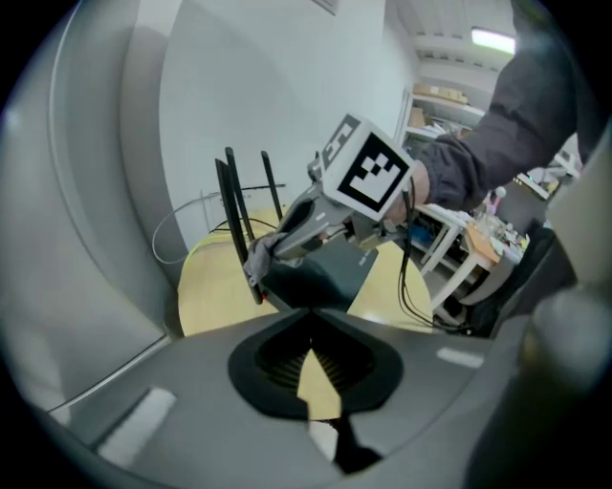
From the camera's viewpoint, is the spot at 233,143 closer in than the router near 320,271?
no
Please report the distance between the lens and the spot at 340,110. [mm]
487 millimeters
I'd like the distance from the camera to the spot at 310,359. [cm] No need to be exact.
16 centimeters
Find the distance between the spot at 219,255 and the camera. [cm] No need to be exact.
29 centimeters
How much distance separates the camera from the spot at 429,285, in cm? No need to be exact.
125 centimeters
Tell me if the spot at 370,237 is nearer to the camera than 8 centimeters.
no
